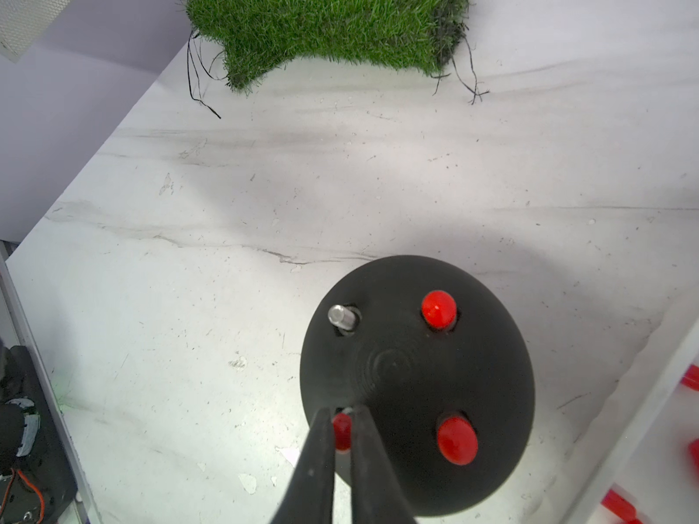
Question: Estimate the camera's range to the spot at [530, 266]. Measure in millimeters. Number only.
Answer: 221

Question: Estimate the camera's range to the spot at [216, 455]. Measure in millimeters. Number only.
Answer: 245

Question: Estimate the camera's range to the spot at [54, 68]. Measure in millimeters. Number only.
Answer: 390

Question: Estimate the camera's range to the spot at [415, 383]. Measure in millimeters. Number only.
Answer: 113

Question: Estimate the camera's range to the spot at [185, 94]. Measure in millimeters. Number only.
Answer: 405

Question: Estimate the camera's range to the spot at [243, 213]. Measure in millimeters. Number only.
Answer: 311

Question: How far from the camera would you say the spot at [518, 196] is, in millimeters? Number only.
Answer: 238

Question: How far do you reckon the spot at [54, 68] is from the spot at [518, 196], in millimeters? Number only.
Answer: 604

